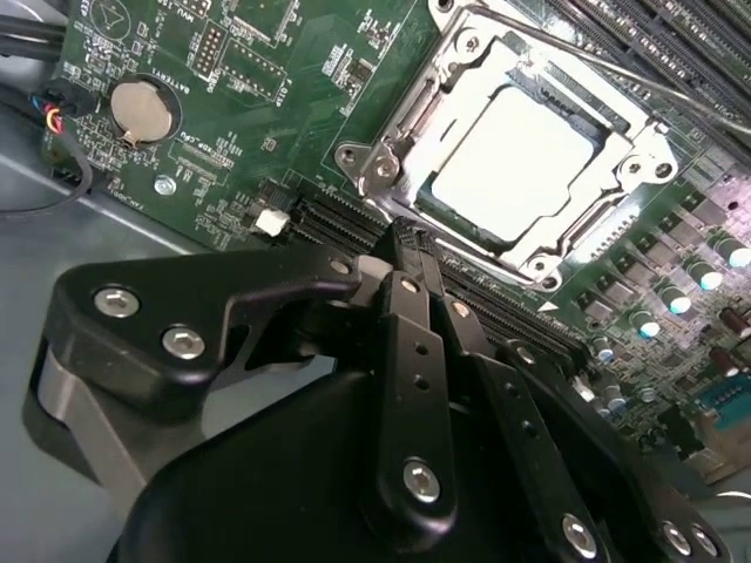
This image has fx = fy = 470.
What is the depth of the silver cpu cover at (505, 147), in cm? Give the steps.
True span ≈ 7.0 cm
Opposite edges: (440, 231), (575, 58)
Span in the image = sqrt((575 - 440)^2 + (231 - 58)^2) = 219 px
Distance from the camera = focal length * true span / span in the image = 470 * 7.0 / 219 = 15.0 cm
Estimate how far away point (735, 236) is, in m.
0.172
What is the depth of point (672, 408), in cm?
22.0
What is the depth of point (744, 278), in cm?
18.1
